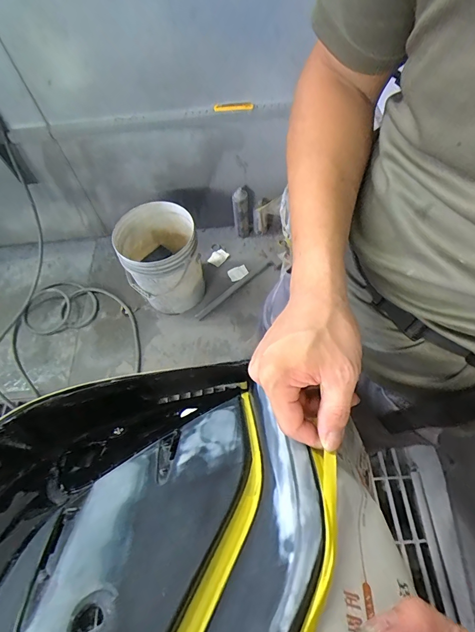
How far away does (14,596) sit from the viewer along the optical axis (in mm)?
232

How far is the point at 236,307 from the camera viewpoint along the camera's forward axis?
4.844 ft

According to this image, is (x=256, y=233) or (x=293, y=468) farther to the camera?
(x=256, y=233)

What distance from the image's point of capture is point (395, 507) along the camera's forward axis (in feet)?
3.60

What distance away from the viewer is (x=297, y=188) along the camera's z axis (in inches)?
12.93

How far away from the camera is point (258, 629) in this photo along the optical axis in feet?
0.62

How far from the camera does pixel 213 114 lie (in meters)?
1.25

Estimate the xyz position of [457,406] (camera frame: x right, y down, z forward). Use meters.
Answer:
(0.231, 0.095, 0.367)

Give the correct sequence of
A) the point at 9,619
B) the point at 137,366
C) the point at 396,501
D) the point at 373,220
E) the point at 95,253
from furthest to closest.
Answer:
the point at 95,253, the point at 137,366, the point at 396,501, the point at 373,220, the point at 9,619

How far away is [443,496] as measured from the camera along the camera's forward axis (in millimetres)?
1007

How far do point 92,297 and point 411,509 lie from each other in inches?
54.09

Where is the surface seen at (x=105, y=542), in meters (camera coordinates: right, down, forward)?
(-0.094, 0.163, 0.251)

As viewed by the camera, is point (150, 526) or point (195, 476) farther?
point (195, 476)

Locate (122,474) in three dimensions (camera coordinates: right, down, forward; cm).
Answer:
(-10.3, 14.2, 31.5)

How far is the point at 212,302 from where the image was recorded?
4.824 ft

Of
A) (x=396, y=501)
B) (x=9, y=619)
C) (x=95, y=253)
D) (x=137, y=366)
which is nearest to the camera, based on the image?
(x=9, y=619)

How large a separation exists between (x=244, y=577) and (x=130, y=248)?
4.137ft

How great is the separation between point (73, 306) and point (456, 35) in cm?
149.3

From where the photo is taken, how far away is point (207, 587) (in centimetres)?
22.8

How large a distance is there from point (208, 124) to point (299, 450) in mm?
1254

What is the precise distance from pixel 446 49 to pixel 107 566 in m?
0.38

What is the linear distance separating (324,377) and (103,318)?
51.89 inches
